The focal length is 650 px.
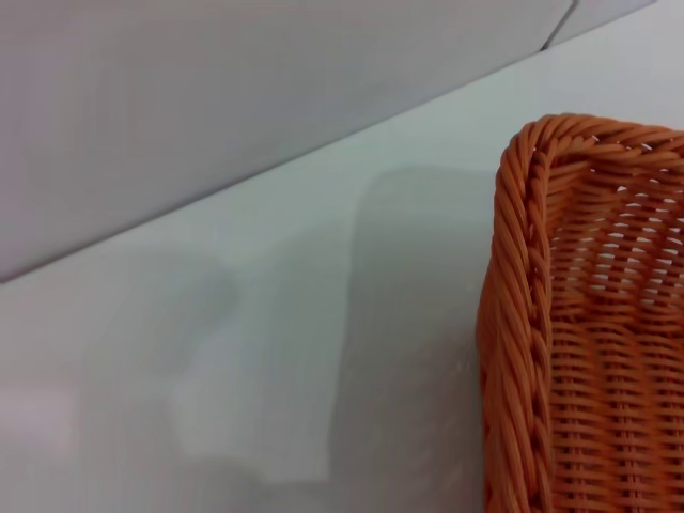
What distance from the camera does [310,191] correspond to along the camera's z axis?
0.30 metres

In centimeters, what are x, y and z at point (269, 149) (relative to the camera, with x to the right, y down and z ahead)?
(-2.8, -4.8, 28.1)

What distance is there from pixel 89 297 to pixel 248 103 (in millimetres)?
98

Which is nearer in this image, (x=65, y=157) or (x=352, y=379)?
(x=65, y=157)

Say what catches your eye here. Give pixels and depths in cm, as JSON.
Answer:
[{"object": "basket", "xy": [577, 322], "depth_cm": 28.8}]

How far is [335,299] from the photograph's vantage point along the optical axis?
0.903ft

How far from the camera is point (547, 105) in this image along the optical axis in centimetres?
34.6

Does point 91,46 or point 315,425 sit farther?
point 315,425

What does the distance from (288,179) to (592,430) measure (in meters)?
0.17

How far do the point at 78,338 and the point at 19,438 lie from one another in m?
0.04

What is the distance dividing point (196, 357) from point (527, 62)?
23.8 centimetres

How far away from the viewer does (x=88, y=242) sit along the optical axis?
0.27 meters

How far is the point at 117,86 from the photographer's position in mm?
195

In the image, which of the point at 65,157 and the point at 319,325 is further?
the point at 319,325

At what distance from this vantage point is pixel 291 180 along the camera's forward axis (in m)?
0.30

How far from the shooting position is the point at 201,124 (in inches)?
9.31

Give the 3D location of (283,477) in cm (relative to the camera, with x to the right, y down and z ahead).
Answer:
(-1.9, 8.0, 24.1)

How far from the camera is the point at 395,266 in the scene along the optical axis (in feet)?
0.94
